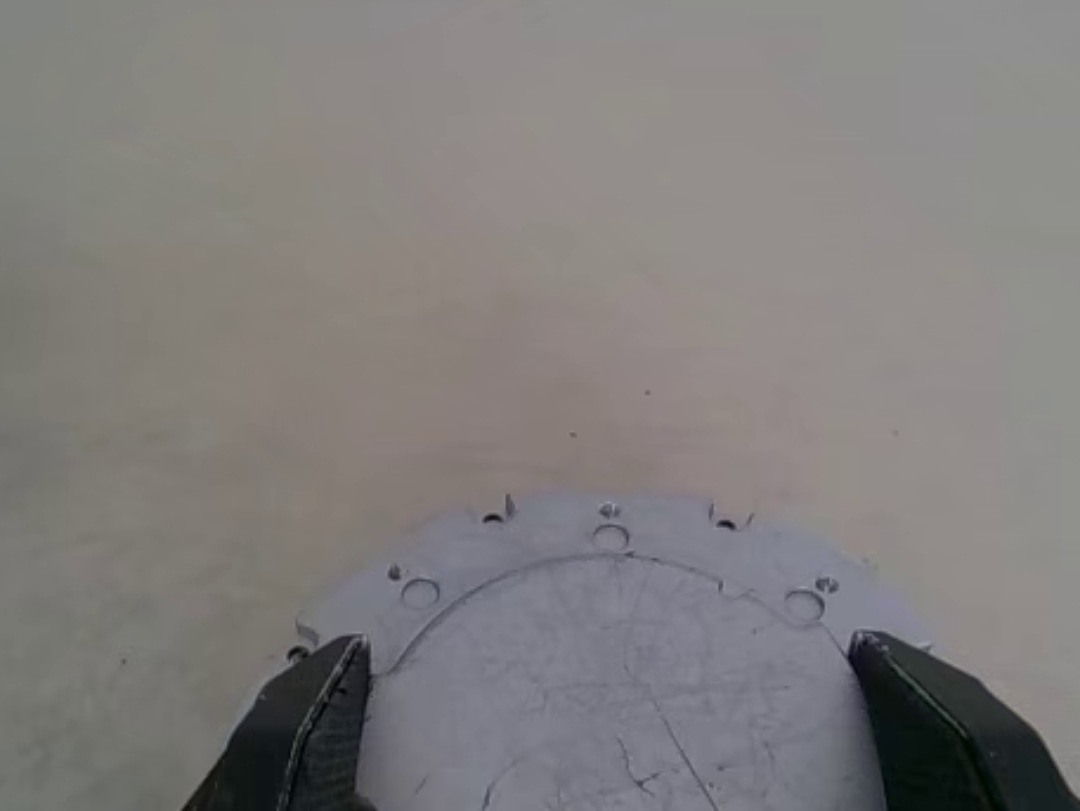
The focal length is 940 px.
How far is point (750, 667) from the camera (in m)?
0.10
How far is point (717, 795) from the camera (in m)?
0.09
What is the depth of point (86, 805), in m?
0.14
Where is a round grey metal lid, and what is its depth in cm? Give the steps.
Location: (622, 781)
Endpoints: (370, 714), (883, 798)
Span in the image = sqrt((883 - 370)**2 + (798 - 714)**2) = 520 px
Physical span ~ 5.3 cm
Depth = focal length * physical span / span in the image = 940 * 5.3 / 520 = 9.6 cm
